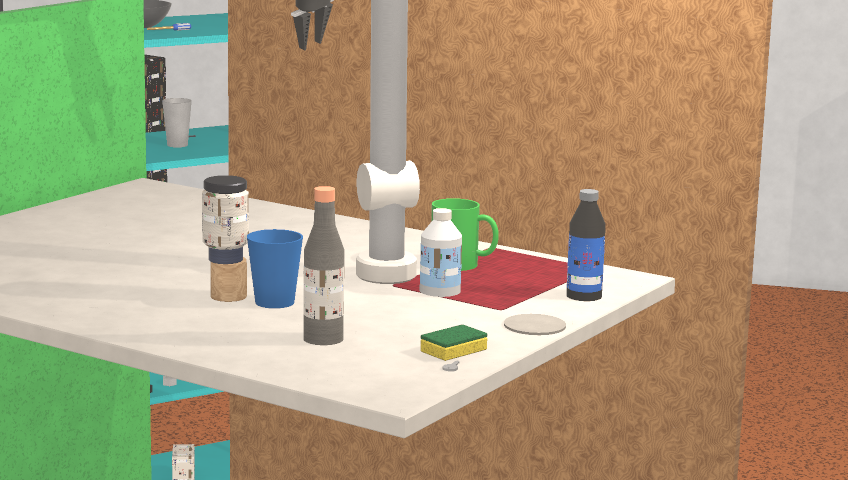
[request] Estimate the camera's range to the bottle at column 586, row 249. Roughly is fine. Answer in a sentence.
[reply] It's 2.9 metres away.
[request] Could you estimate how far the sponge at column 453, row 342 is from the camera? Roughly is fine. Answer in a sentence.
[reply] I'd say 2.6 metres.
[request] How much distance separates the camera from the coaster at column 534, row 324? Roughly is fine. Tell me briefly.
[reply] About 2.8 metres from the camera.
